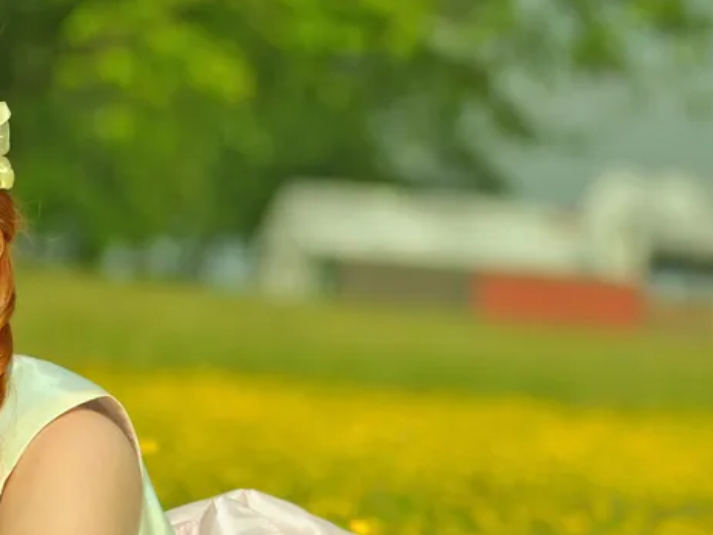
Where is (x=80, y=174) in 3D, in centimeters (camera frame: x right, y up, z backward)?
(-613, 205, -4237)

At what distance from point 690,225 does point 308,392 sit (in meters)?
42.3

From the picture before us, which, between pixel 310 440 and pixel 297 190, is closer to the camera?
pixel 310 440

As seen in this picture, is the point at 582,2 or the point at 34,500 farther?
the point at 582,2

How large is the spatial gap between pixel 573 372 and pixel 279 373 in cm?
566

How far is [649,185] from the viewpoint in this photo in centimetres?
5854

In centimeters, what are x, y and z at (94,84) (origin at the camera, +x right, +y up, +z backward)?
(-303, 212, -2208)

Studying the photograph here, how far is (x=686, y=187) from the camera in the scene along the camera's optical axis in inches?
2303

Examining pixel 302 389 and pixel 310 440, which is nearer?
pixel 310 440

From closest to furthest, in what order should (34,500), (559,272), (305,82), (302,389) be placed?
(34,500), (302,389), (305,82), (559,272)

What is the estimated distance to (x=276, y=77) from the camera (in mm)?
23518

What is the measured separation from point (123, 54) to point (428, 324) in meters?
12.8

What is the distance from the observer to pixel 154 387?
1309 centimetres

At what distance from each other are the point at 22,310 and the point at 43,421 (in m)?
18.9

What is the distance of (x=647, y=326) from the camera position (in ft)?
174

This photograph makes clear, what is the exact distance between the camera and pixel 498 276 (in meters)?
57.2

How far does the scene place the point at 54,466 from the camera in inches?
126

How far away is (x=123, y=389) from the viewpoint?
12.5 metres

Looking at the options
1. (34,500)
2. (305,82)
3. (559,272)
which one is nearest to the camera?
(34,500)

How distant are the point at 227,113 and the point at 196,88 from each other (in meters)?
5.66

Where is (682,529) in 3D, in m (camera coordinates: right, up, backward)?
(1.17, -0.94, -6.75)

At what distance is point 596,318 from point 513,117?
46.7ft

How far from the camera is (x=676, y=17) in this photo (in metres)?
22.6
